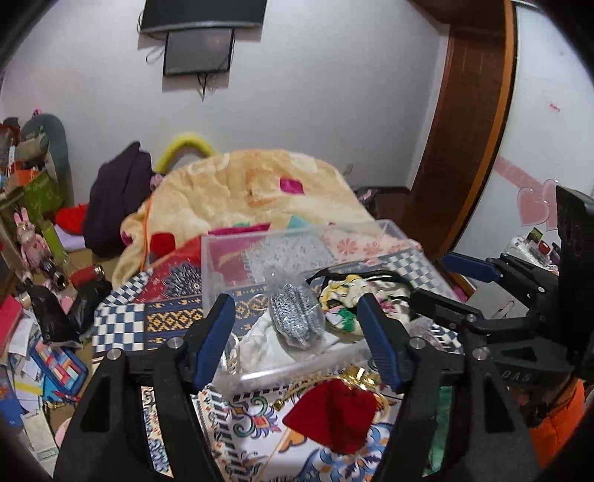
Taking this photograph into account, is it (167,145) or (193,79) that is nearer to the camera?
(193,79)

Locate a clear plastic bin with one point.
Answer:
(222,259)

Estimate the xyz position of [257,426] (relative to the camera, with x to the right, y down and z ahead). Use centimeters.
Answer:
(-3.7, 17.3, 15.6)

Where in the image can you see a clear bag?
(295, 315)

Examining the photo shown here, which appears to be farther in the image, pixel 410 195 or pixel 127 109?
pixel 410 195

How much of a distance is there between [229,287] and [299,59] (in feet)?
4.966

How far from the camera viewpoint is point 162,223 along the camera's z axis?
0.542 m

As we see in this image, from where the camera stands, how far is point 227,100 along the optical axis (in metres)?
1.172

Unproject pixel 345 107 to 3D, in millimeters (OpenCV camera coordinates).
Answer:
(365, -998, 1491)

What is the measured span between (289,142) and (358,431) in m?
1.629

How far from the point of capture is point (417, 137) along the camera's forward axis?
6.346 ft

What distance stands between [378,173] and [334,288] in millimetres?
2068

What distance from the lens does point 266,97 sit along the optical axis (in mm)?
1255

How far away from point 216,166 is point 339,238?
1.879ft

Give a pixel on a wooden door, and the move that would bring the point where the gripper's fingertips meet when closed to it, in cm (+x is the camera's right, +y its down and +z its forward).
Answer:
[460, 148], offset (147.3, -85.7, 142.2)

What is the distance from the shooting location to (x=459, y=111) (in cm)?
144.6

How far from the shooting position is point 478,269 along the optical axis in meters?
0.148

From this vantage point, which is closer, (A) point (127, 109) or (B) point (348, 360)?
(B) point (348, 360)

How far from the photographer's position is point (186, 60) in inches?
33.67

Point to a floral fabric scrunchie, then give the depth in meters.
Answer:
[345, 296], 0.221 meters

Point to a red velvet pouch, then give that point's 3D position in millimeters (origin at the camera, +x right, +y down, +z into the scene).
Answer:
(334, 411), at (34, 158, 163)

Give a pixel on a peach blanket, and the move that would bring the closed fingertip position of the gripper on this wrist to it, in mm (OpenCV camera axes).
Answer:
(252, 189), offset (-140, -192, 566)

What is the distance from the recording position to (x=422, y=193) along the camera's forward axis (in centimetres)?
212.3
